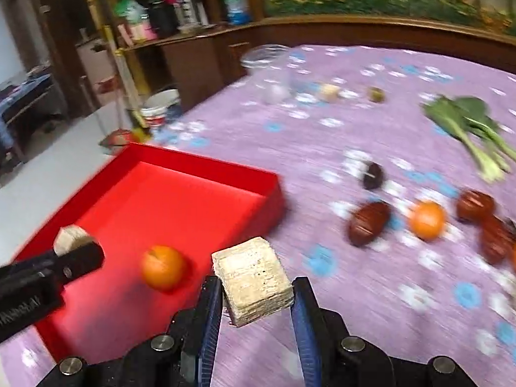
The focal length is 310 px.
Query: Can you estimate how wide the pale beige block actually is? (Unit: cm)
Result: 2.3cm
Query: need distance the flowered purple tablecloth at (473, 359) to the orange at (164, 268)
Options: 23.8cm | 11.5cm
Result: 23.8cm
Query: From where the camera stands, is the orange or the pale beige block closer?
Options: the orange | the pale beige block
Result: the pale beige block
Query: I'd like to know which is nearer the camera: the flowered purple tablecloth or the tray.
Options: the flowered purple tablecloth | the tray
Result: the flowered purple tablecloth
